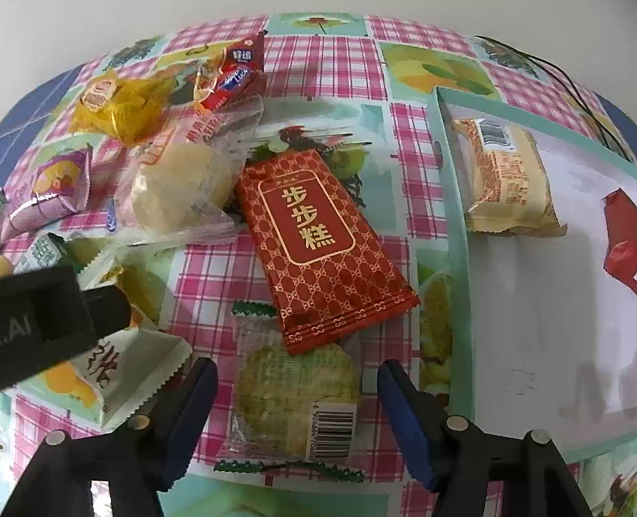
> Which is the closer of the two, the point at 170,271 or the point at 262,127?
the point at 170,271
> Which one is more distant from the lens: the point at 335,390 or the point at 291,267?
the point at 291,267
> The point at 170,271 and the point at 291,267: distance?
about 0.07 meters
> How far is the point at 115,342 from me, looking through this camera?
about 0.11 meters
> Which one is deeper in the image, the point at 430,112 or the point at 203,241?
the point at 430,112
